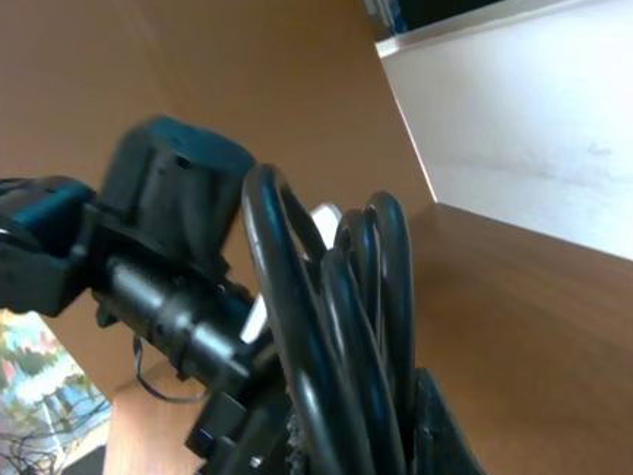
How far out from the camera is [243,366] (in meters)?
0.243

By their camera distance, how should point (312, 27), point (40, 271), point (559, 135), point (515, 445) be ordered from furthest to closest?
point (312, 27), point (559, 135), point (515, 445), point (40, 271)

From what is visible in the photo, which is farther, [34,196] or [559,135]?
[559,135]

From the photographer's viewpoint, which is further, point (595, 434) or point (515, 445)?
point (515, 445)

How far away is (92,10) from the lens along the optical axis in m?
0.858

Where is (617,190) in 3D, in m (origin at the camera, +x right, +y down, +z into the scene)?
(0.412, -0.064, 0.602)

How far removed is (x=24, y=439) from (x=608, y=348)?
2830 mm

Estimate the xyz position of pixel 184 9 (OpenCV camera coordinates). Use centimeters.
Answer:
(-23.8, -42.0, 90.0)

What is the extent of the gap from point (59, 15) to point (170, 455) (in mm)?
737

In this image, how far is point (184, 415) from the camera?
0.799 meters

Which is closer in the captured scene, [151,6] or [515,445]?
[515,445]

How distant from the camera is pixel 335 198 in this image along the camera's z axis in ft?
3.487

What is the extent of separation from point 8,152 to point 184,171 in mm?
775

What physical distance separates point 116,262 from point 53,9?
75.9cm

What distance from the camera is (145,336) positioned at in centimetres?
28.0

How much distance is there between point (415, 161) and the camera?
3.639 feet

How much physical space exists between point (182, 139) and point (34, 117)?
29.41 inches

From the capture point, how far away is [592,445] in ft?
1.437

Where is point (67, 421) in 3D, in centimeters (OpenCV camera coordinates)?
(-125.5, 94.1, 259.3)

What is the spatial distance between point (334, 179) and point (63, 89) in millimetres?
524

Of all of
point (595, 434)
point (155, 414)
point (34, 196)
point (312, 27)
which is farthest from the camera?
point (312, 27)

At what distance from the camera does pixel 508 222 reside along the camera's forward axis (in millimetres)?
886

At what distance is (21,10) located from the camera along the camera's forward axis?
830 millimetres
